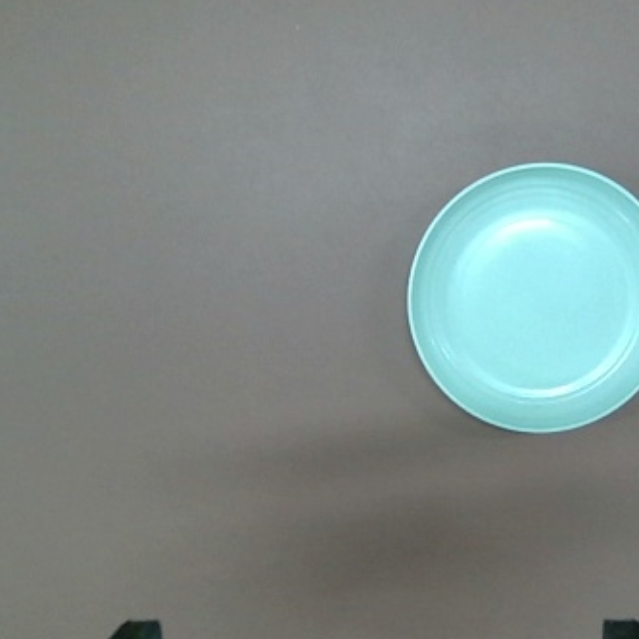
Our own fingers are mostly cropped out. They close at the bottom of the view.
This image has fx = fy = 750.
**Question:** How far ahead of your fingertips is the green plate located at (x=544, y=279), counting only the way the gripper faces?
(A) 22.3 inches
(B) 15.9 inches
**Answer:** (B)

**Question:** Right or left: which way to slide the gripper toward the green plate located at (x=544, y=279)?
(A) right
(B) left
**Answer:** (A)

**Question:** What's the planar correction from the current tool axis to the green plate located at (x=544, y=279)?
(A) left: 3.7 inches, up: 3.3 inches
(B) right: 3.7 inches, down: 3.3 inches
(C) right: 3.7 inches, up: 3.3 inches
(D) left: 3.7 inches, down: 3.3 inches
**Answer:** (C)

